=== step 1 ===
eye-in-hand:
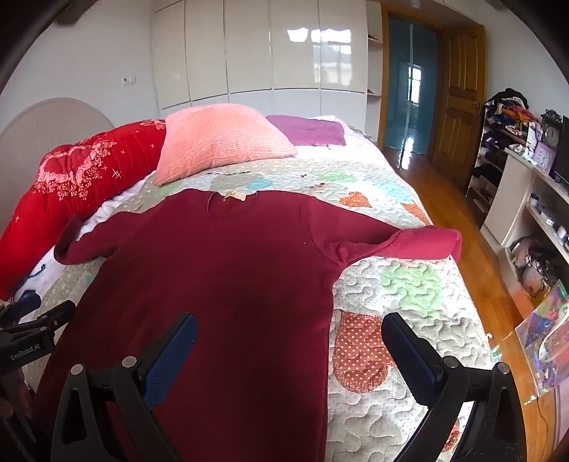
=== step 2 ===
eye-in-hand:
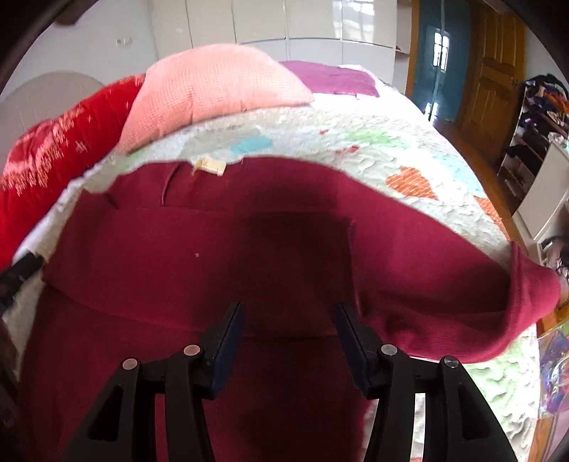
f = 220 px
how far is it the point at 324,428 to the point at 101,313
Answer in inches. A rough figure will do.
7
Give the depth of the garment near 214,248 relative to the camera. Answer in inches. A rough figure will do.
7
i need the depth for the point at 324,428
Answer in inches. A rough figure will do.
3
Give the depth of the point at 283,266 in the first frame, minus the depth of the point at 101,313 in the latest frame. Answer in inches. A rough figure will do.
6
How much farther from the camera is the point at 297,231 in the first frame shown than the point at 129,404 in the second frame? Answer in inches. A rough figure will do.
11
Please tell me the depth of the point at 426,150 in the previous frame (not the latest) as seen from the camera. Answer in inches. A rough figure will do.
98
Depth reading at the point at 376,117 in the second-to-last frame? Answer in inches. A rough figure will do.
82
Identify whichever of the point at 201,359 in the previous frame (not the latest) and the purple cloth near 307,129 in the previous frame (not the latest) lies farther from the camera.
purple cloth near 307,129 in the previous frame (not the latest)
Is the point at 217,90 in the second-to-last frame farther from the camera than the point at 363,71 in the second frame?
Yes
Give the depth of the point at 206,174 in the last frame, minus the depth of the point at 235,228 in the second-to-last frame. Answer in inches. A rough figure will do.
-4
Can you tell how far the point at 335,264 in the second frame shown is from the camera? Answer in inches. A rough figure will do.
6
